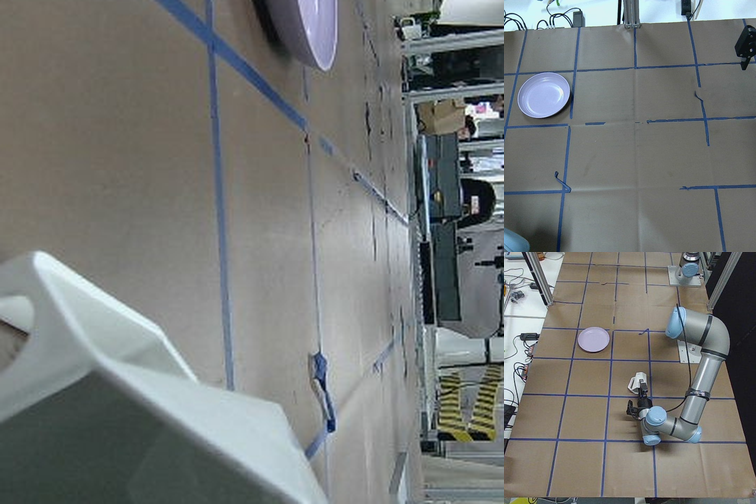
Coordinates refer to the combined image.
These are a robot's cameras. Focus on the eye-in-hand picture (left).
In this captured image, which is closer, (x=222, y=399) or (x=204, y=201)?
(x=222, y=399)

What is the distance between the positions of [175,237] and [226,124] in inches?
3.83

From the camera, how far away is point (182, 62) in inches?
12.35

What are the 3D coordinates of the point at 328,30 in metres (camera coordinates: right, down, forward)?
(0.057, -0.167, 0.566)

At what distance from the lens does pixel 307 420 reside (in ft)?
1.69

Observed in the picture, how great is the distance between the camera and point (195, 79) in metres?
0.33

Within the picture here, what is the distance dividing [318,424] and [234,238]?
0.24 meters

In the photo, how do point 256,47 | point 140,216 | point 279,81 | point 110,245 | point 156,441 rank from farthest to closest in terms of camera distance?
point 279,81, point 256,47, point 140,216, point 110,245, point 156,441

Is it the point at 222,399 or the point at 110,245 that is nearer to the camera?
the point at 222,399

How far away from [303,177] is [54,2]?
0.36 metres

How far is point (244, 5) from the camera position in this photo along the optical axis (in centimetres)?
41.9

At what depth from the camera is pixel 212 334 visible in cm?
32.9

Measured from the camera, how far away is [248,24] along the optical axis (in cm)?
42.5

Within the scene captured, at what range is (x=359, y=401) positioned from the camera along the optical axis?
0.79 m

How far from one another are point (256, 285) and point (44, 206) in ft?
0.72

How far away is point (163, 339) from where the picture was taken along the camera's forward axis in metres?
0.21

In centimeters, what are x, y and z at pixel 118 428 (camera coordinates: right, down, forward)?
(-2.4, 3.2, 13.7)
